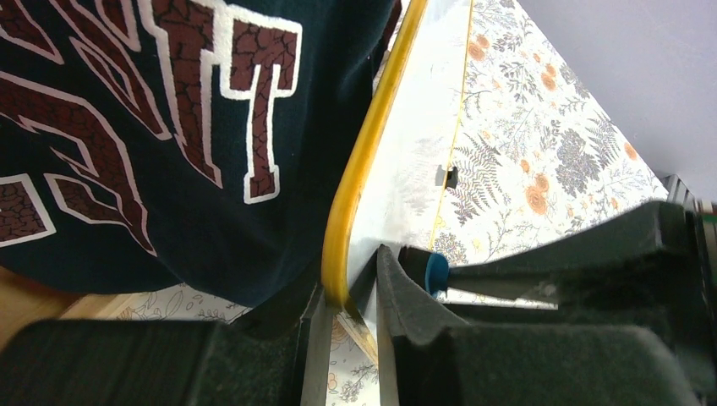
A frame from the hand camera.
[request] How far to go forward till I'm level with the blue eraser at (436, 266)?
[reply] Still 0.020 m.
